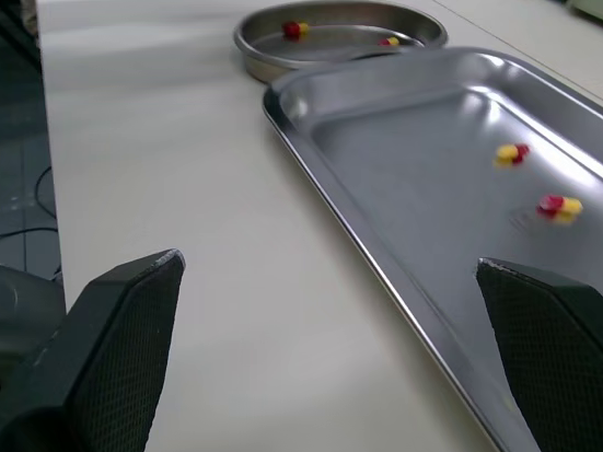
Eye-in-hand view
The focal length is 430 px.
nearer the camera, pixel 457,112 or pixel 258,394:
pixel 258,394
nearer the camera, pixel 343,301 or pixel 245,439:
pixel 245,439
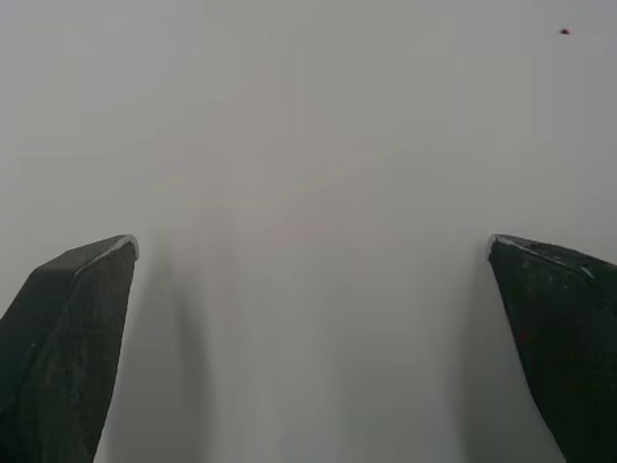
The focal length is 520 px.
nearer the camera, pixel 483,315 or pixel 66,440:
pixel 66,440
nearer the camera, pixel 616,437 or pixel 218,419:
pixel 616,437
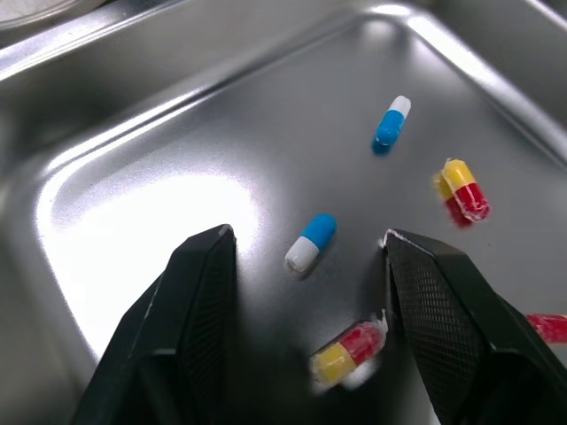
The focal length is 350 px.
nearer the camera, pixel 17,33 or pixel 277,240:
pixel 277,240
